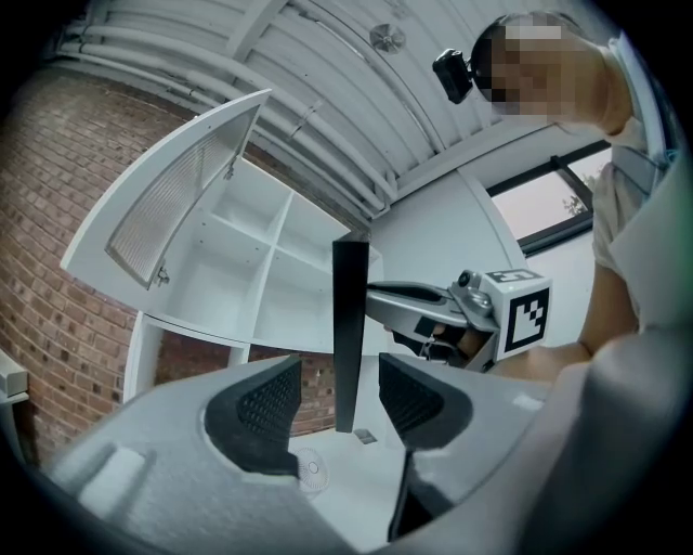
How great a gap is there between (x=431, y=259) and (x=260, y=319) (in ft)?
3.79

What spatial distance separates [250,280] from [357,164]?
1060 mm

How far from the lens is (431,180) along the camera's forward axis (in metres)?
1.25

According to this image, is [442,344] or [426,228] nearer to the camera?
[442,344]

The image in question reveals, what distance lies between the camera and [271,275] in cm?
73.1

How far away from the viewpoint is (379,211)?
4.842 feet

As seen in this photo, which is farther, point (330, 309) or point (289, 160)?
point (289, 160)

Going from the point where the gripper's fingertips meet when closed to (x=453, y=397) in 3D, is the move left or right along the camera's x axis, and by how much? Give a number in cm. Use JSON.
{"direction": "right", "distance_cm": 3.0}

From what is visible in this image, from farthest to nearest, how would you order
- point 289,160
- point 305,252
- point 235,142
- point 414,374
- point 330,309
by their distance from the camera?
point 289,160 → point 305,252 → point 330,309 → point 235,142 → point 414,374

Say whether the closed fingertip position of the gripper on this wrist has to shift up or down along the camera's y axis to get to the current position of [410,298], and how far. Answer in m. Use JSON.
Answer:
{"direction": "up", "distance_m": 0.031}

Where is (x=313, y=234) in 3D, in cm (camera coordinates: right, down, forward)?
(-18.0, -23.8, 91.0)

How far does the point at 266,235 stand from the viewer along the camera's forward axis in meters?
0.70

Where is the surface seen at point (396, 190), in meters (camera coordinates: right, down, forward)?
(0.471, -0.781, 1.348)

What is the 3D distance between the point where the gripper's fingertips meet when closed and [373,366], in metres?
0.91

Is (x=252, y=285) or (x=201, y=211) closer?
(x=201, y=211)

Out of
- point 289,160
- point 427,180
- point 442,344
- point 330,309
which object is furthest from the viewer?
point 427,180

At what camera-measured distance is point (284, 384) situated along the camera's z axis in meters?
0.07

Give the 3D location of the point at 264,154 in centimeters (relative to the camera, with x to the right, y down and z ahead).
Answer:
(-59.0, -89.9, 97.1)

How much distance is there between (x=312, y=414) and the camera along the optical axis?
72.5cm

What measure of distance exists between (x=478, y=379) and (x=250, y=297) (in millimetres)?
595

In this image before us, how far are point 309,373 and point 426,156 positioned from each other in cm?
197.1

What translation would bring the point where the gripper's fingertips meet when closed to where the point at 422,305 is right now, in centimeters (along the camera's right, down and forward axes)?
(6.6, -2.6, 3.5)

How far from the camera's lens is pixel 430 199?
1.28m

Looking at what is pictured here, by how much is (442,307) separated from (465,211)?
4.284 feet

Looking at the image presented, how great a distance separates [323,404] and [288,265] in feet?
2.63

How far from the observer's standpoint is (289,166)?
1.12m

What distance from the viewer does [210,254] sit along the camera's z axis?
559 mm
